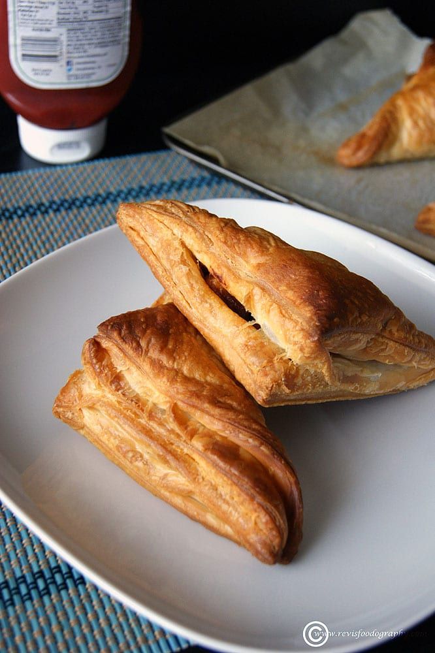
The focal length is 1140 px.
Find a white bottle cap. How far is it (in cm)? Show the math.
Location: (61, 142)
Endpoints: (19, 140), (104, 143)
Span in pixels = sqrt((104 - 19)^2 + (143 - 140)^2) = 85 px
True span: about 5.5 cm
Depth = focal length * true span / span in pixels = 1140 * 5.5 / 85 = 73.8 cm
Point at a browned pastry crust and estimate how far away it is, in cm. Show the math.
Location: (184, 429)
Endpoints: (94, 337), (298, 544)
Span in pixels = sqrt((298 - 94)^2 + (544 - 337)^2) = 291 px
True span: about 13.1 cm
Depth = focal length * true span / span in pixels = 1140 * 13.1 / 291 = 51.3 cm
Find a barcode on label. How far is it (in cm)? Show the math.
Location: (40, 49)
Endpoints: (21, 48), (60, 49)
Span in pixels = sqrt((60 - 21)^2 + (49 - 48)^2) = 39 px
True span: about 2.3 cm
Depth = focal length * true span / span in pixels = 1140 * 2.3 / 39 = 67.2 cm
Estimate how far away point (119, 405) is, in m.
0.521
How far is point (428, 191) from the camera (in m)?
0.783
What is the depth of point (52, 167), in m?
0.744
